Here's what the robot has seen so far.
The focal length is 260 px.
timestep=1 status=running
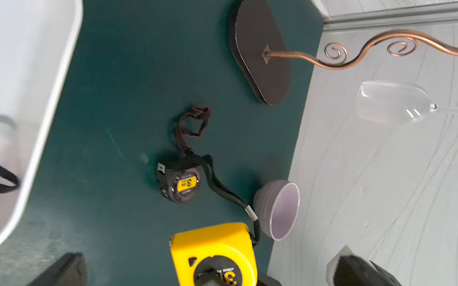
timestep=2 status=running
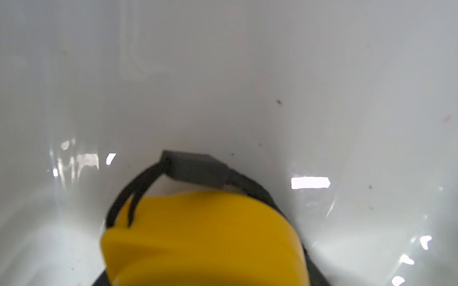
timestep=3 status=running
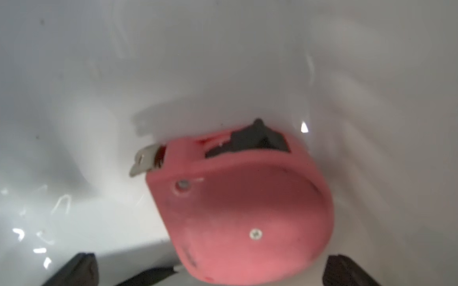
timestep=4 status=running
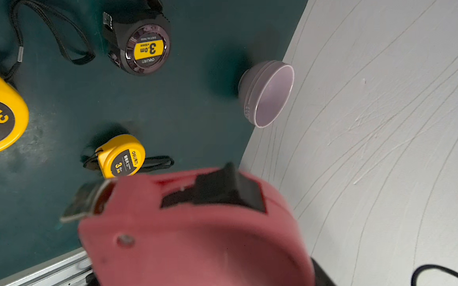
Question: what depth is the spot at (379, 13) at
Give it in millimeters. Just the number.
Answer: 497

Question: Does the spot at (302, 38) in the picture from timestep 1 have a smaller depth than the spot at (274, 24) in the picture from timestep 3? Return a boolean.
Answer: False

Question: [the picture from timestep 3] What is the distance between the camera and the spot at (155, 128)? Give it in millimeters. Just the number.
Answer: 95

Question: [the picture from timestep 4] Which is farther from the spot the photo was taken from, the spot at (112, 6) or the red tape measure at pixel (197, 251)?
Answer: spot at (112, 6)

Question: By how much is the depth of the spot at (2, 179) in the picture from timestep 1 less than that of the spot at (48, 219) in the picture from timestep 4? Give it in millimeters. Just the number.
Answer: 89

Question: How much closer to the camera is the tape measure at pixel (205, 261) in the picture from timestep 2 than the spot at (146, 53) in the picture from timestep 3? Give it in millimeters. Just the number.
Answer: 21

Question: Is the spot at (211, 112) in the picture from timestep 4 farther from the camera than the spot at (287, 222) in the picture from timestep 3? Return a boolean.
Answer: True

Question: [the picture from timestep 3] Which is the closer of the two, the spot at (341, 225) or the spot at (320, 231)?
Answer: spot at (320, 231)

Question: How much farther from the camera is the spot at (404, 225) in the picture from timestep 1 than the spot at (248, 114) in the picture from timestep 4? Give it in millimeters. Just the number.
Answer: 134

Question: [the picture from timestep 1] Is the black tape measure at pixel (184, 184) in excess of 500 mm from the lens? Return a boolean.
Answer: False

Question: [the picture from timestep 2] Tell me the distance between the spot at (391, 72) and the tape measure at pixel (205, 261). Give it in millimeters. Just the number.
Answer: 62

